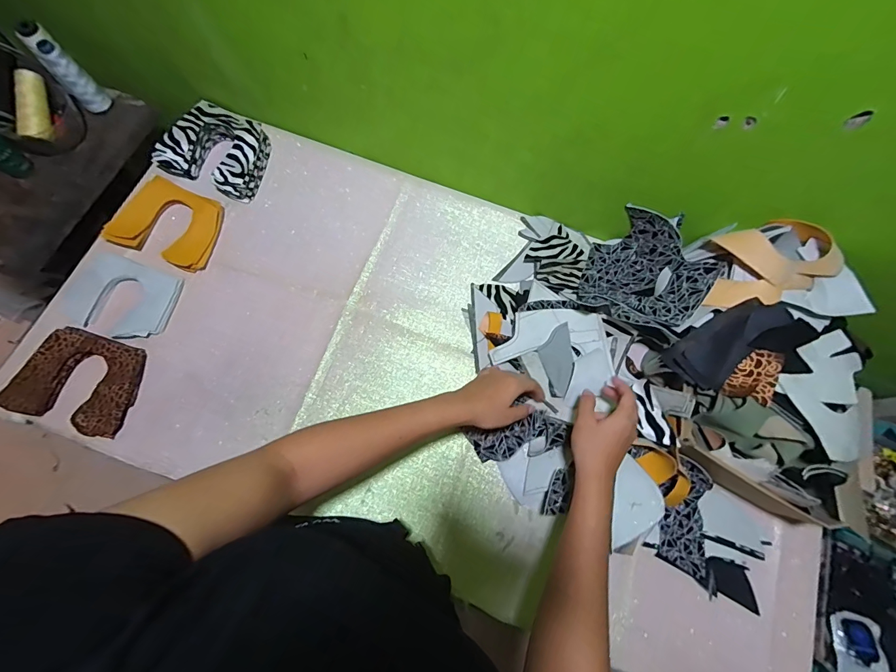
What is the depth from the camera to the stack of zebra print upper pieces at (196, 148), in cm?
67.2
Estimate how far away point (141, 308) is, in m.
0.58
